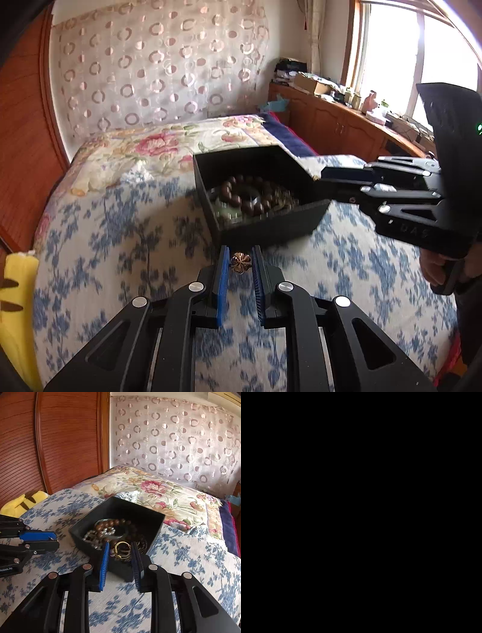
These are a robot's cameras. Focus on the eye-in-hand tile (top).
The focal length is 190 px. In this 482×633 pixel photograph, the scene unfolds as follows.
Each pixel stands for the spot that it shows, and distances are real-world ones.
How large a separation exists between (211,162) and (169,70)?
185.5cm

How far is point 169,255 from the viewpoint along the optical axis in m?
0.187

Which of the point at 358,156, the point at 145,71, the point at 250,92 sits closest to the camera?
the point at 358,156

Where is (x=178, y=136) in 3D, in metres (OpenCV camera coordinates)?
(-0.391, -0.430, 1.053)

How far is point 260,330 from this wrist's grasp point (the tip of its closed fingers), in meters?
0.080

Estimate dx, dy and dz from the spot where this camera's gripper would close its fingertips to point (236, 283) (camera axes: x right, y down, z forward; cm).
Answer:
(-0.3, 4.2, 4.1)

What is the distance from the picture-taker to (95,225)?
201mm

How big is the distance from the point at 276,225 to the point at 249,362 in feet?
0.432

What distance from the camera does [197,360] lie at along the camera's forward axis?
0.370ft

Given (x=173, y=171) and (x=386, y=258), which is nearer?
(x=386, y=258)

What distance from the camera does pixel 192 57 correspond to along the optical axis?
1380mm

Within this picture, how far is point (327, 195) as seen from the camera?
0.143 m

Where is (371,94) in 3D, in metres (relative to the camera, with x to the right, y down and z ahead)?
(1.083, -0.909, 1.037)

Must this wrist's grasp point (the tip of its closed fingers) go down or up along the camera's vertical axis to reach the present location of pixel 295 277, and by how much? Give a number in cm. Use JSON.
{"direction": "down", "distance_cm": 4.1}

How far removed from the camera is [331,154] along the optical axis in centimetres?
143.7

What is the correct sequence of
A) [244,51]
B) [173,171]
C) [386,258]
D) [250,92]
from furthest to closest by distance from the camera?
[250,92] → [244,51] → [173,171] → [386,258]

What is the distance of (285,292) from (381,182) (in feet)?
0.472

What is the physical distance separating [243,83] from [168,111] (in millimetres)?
886

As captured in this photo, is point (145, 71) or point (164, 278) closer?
point (164, 278)

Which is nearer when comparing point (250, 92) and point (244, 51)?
point (244, 51)

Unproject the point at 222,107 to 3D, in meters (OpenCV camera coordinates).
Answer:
(-0.206, -1.112, 1.884)

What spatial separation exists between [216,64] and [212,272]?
2096 mm

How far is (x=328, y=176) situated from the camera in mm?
159

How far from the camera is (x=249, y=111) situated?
2.014 metres

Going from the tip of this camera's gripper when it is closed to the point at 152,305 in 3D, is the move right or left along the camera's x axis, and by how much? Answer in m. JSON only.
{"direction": "left", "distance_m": 0.038}

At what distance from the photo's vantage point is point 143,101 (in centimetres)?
149.7

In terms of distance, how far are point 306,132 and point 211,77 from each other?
1.153m
